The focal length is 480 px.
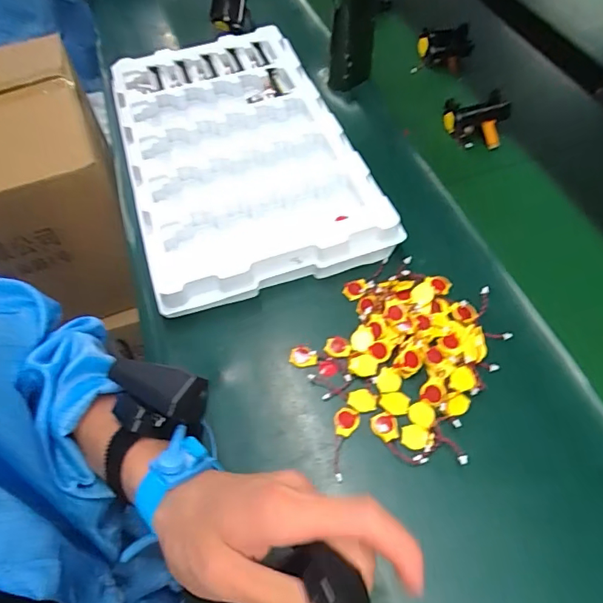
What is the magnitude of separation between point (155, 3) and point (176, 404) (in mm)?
906

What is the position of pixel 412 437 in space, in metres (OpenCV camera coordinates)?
(0.091, 0.111, 0.396)

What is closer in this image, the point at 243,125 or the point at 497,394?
the point at 497,394

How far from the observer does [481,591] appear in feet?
1.102

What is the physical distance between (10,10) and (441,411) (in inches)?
50.28

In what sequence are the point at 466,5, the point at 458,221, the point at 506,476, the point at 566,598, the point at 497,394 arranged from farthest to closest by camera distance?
the point at 466,5 > the point at 458,221 > the point at 497,394 > the point at 506,476 > the point at 566,598

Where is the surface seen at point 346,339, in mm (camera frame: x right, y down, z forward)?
(42, 35, 452)

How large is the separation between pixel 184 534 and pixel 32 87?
60.3 centimetres

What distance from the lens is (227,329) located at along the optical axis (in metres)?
0.477

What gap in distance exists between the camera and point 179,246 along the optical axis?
1.650ft

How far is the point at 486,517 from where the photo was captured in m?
0.359

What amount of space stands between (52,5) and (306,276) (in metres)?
0.992

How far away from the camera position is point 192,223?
51.4 centimetres

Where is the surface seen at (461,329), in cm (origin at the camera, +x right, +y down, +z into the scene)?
(14.9, 2.6, 45.0)

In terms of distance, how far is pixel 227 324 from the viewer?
48.1 centimetres

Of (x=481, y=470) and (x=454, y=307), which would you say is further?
(x=454, y=307)

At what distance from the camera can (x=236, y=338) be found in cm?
47.0

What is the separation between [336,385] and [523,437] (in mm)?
157

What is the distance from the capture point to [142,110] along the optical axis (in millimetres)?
635

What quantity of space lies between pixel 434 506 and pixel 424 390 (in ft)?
0.303

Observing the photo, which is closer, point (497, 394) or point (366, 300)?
point (497, 394)

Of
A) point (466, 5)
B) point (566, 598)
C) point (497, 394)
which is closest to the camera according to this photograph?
point (566, 598)

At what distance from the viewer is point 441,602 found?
13.25 inches
